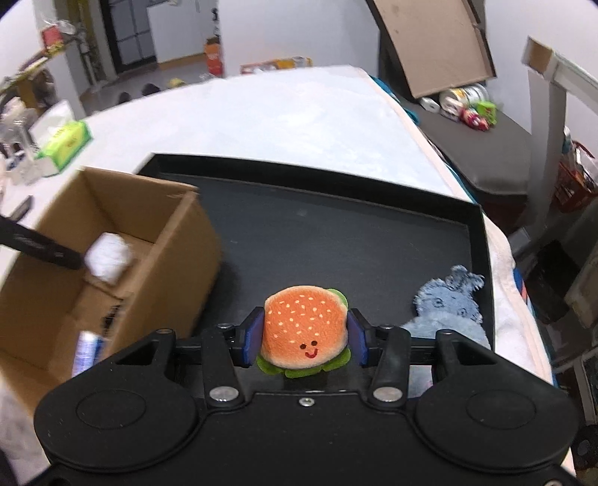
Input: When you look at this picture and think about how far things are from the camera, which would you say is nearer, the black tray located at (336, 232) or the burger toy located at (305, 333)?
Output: the burger toy
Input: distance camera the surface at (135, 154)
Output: approx. 40.4 cm
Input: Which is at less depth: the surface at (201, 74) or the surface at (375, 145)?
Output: the surface at (375, 145)
